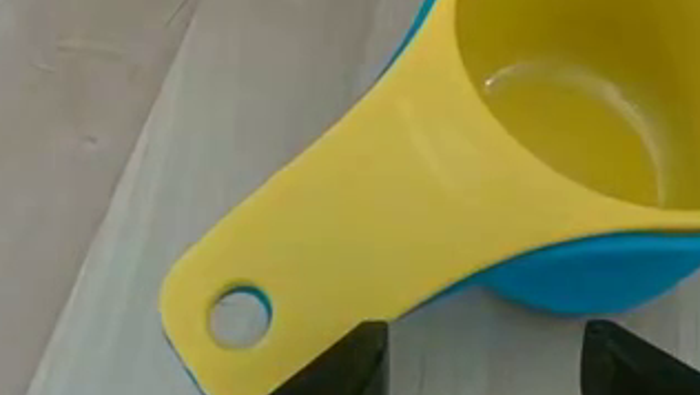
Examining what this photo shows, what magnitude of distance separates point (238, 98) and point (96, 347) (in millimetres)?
72

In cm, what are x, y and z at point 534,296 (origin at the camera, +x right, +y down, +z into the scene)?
(4.1, 2.2, 15.5)

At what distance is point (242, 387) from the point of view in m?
0.113

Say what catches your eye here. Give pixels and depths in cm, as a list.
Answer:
- yellow measuring cup [632, 105]: 18.2 cm
- light blue cup [632, 269]: 13.2 cm

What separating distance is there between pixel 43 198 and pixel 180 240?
0.108ft

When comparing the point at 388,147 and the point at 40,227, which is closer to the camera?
the point at 388,147

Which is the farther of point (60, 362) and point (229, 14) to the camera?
point (229, 14)

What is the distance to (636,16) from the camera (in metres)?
0.171

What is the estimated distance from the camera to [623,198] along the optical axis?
171mm

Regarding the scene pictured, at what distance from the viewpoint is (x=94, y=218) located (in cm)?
17.0

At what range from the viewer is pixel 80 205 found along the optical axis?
0.565ft

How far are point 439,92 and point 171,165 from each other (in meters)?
0.081

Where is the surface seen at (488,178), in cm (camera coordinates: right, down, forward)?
(2.3, -0.3, 11.9)

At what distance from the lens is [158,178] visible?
0.582 feet

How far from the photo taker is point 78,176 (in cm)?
17.6

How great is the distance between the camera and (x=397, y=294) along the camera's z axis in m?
0.114

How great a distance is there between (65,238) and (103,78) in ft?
0.149

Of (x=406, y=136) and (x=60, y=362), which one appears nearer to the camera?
(x=406, y=136)
